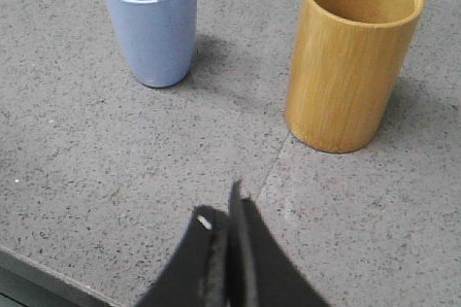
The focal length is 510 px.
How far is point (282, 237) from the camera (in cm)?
36.6
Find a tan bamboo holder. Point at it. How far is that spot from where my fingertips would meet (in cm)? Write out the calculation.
Where the fingertips would meet: pixel (229, 242), depth ~ 11.7 cm
Tan bamboo holder: pixel (360, 9), depth ~ 39.9 cm
Ahead = object depth - fingertip depth = 39.9 - 11.7 = 28.2 cm
Right of the fingertips ~ 11.0 cm
Down from the fingertips ~ -10.5 cm
Distance = sqrt(ahead**2 + right**2 + down**2) = sqrt(28.2**2 + 11.0**2 + (-10.5)**2) = 32.0 cm
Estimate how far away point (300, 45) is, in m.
0.375
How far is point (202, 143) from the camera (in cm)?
42.5
